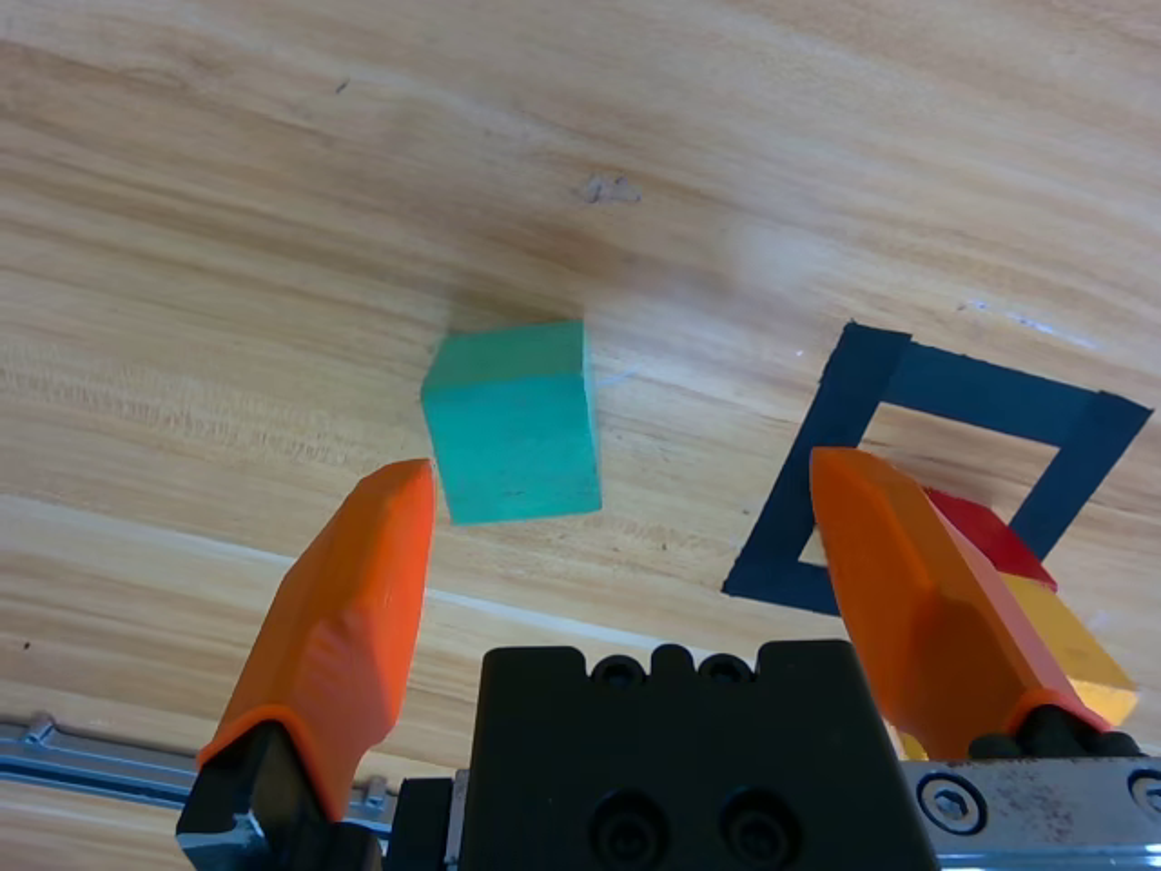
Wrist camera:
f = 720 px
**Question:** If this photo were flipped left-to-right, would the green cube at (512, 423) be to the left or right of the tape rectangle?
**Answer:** right

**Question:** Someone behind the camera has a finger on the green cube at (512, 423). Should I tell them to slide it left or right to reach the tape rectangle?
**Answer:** right

